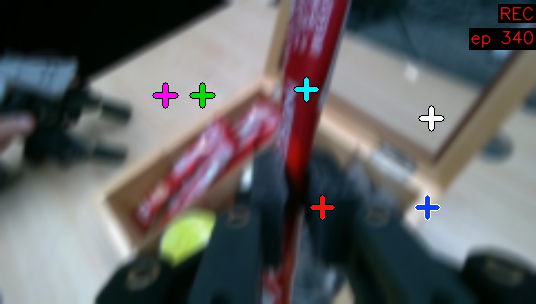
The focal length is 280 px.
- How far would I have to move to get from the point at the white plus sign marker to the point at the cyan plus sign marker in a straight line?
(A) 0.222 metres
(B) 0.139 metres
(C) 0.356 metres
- C
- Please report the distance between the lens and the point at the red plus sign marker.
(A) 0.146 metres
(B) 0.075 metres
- B
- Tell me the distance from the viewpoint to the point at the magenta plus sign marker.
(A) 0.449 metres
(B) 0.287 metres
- A
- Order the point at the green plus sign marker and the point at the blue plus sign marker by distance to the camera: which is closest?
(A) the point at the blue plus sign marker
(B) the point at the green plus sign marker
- A
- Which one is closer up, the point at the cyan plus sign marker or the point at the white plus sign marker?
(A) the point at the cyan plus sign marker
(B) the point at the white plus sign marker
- A
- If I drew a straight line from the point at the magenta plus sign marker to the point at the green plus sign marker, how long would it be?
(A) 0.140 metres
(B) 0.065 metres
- B
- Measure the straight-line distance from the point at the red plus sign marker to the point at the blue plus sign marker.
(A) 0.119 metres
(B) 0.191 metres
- B
